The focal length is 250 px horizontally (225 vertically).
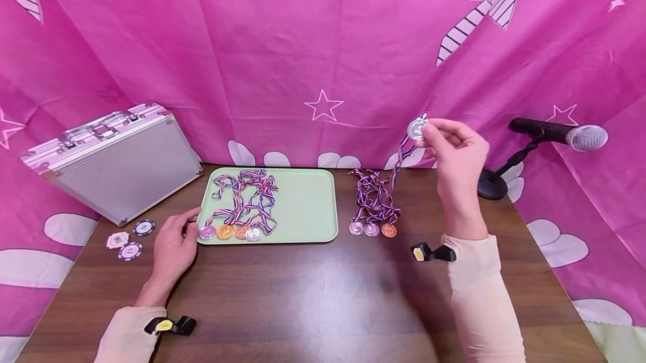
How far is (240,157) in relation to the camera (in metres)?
0.607

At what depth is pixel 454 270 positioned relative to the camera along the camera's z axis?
0.350m

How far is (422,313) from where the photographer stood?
1.616 feet

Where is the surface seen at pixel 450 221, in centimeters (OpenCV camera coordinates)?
(17.2, 6.5, 36.0)

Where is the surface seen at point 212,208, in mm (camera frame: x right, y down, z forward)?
(-273, 67, 555)

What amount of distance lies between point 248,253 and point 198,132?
31.6 centimetres

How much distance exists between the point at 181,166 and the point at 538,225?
86.1 cm

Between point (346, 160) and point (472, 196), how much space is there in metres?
0.378

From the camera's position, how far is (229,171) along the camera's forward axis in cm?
62.0

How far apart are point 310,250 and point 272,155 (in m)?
0.274

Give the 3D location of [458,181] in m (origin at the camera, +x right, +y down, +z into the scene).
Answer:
(0.168, 0.000, 0.332)

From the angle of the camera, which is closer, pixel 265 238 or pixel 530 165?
pixel 265 238

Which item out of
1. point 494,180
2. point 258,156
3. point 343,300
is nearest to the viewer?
point 343,300

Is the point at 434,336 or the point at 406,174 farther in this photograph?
the point at 406,174

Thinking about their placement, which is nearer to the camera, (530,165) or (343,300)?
(343,300)

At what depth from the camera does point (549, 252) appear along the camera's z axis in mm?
583

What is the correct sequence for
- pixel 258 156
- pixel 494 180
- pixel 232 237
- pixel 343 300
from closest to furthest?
pixel 343 300
pixel 232 237
pixel 258 156
pixel 494 180

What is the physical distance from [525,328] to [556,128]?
0.439m

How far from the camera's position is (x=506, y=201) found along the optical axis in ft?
2.246

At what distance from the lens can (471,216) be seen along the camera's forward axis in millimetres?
333

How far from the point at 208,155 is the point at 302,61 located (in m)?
0.364

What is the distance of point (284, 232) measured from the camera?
0.540 m

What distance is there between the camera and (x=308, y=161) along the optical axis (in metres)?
0.646
